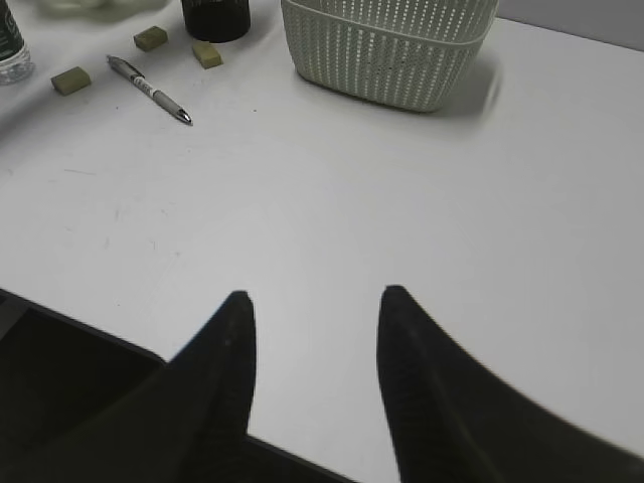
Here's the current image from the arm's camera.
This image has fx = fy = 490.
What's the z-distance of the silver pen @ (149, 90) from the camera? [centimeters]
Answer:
52.0 centimeters
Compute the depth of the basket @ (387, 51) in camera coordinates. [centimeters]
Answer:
46.1 centimeters
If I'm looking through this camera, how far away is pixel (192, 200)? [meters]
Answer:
0.434 meters
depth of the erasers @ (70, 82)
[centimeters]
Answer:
51.1 centimeters
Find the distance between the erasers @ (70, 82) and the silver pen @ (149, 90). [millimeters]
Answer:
78 millimeters
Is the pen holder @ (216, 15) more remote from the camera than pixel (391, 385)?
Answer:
yes
